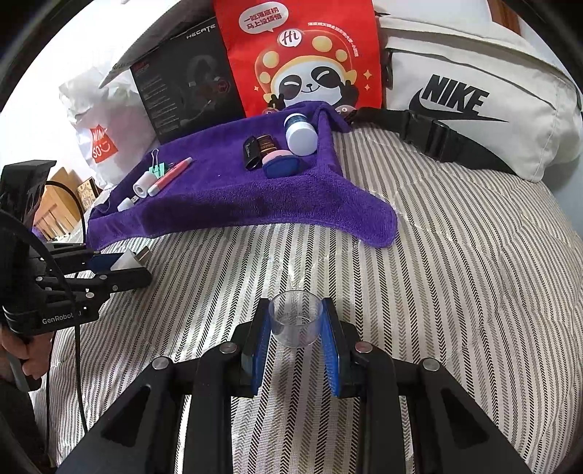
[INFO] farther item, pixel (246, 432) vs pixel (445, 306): pixel (445, 306)
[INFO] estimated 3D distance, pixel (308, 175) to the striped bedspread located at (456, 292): 5.0 inches
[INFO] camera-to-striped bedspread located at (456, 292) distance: 4.5 inches
